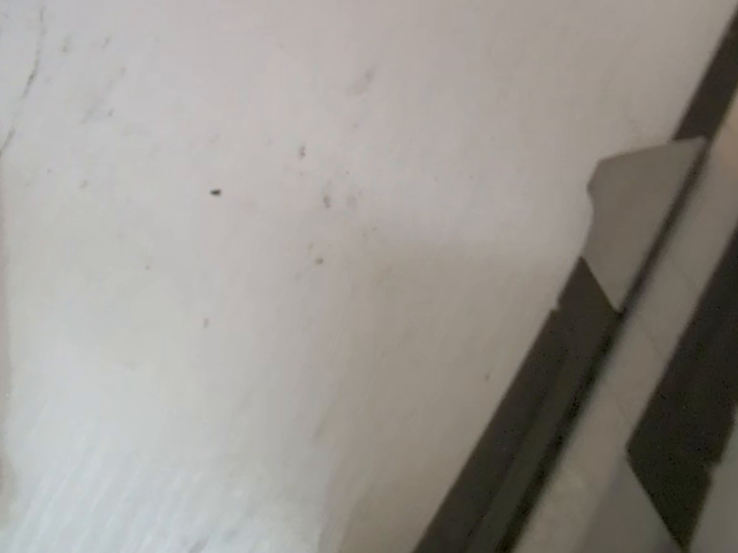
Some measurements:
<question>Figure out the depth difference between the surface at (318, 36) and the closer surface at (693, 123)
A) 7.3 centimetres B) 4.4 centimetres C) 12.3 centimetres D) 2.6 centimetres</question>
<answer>D)</answer>
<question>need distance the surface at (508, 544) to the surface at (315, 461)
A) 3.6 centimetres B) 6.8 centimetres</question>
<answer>A)</answer>
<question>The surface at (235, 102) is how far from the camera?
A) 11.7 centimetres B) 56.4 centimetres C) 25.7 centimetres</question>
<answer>A)</answer>
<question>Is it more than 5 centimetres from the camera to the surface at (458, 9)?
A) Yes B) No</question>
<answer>A)</answer>
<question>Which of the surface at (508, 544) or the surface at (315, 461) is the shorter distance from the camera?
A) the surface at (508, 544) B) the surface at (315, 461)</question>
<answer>A)</answer>
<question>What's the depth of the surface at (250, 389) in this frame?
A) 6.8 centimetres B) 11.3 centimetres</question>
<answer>B)</answer>
